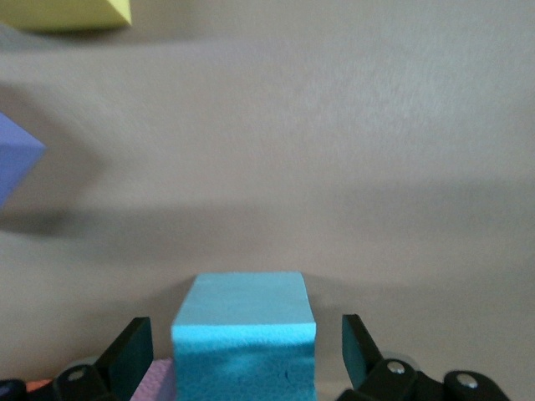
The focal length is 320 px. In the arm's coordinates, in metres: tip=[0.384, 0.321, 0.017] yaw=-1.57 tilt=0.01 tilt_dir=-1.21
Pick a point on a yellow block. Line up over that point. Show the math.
Yellow block: pixel (43, 16)
Spot straight below the gripper: (248, 319)
Offset right in the picture ≈ -0.095 m
Offset up in the picture ≈ 0.149 m
Picture right, in the arm's axes = (cos(yaw), sin(yaw)) = (cos(-1.57), sin(-1.57)) = (0.001, -1.000)
Picture up, in the arm's axes = (-sin(yaw), cos(yaw)) = (1.000, 0.001)
Move = offset right · picture right + offset up · picture up = -0.095 · (0.001, -1.000) + 0.149 · (1.000, 0.001) = (0.149, 0.095) m
Target = tip + move = (0.384, 0.321) + (0.149, 0.095) = (0.533, 0.416) m
Length of the move = √(0.149² + 0.095²) = 0.177 m
Lined up before the move (within 0.02 m)? 0.177 ≥ 0.02, so no
